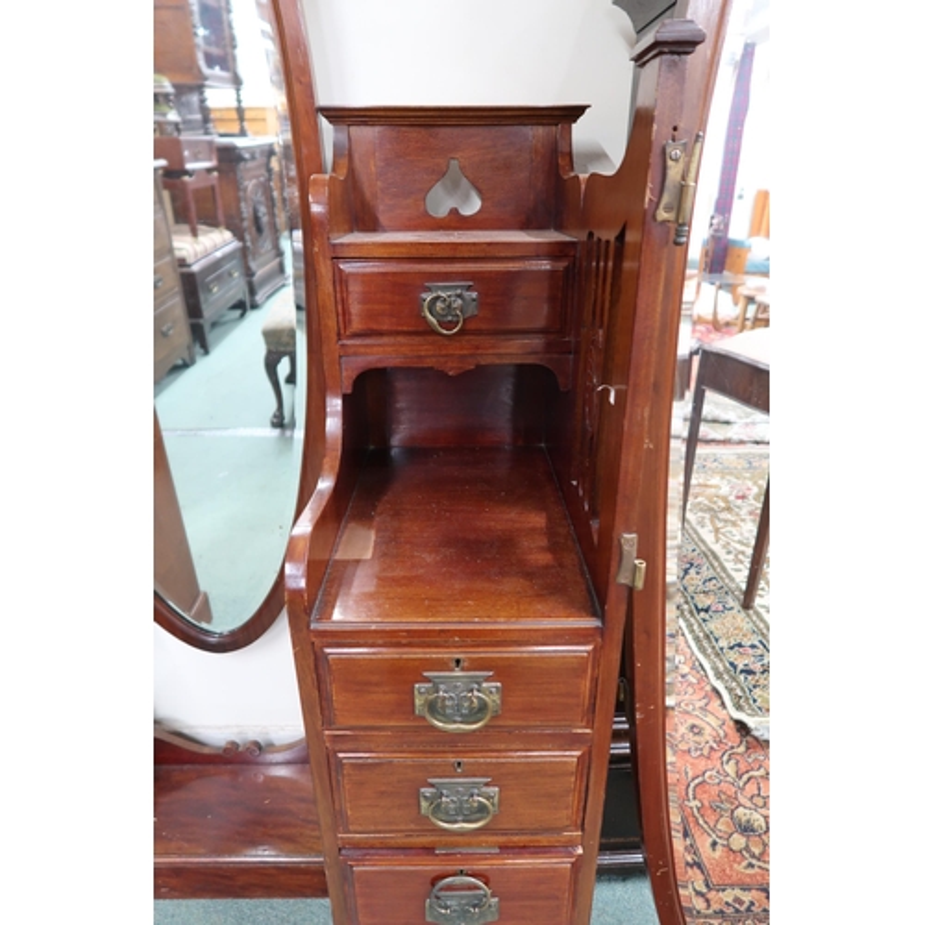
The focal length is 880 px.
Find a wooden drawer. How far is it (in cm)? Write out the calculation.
Position in the image: (407, 678)
Endpoints: (322, 685), (589, 685)
Span in the image = 589 - 322 = 267 px
Physical span ~ 25.0 cm
Depth = focal length * physical span / span in the image = 880 * 25.0 / 267 = 82.4 cm
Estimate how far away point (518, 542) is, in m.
0.908
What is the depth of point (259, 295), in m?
1.021
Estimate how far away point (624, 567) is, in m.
0.777
